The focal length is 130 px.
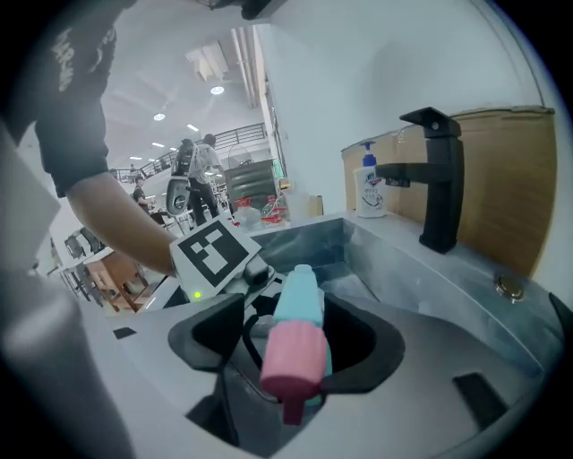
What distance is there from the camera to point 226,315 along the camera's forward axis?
0.218 ft

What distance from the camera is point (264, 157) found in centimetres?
505.0

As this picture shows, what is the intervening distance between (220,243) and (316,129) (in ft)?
2.789

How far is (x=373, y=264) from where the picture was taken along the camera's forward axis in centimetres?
22.8

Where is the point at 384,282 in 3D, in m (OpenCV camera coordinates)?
(0.181, 0.101, 0.200)

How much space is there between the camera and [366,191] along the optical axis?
26.2cm

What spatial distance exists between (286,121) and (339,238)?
1606 millimetres

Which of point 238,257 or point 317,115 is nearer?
point 238,257

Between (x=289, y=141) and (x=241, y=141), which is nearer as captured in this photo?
(x=289, y=141)

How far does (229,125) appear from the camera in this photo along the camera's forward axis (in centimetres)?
431.6

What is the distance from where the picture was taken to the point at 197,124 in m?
4.102

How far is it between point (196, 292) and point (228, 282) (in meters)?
0.036

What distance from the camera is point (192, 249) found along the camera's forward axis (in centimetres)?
10.7

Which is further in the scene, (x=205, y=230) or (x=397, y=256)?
(x=397, y=256)

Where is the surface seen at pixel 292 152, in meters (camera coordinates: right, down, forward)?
(0.095, -0.885, 1.489)

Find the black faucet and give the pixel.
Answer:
(440, 178)

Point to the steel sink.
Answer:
(421, 278)

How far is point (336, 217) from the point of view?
1.092 ft

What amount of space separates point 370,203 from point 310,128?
0.784 metres
